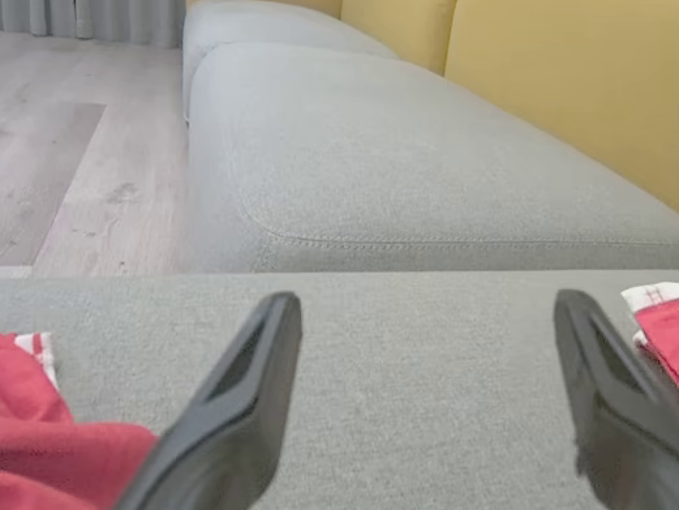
[request] What depth would a depth sensor at the camera report for the point at x=451, y=56?
[reply] From where the picture was taken, the point at x=451, y=56 is about 159.3cm away.
[request] Figure out whether the point at x=373, y=436 or the point at x=288, y=157 is nearer the camera.
[reply] In the depth comparison of the point at x=288, y=157 and the point at x=373, y=436, the closer one is the point at x=373, y=436.
[request] What's the range from the camera to the point at x=304, y=218?
[reply] The distance between the lens and the point at x=304, y=218 is 59.6cm.
[request] What distance is the point at x=239, y=455 from the camera at?
[reply] The distance from the camera to the point at x=239, y=455 is 7.6cm.
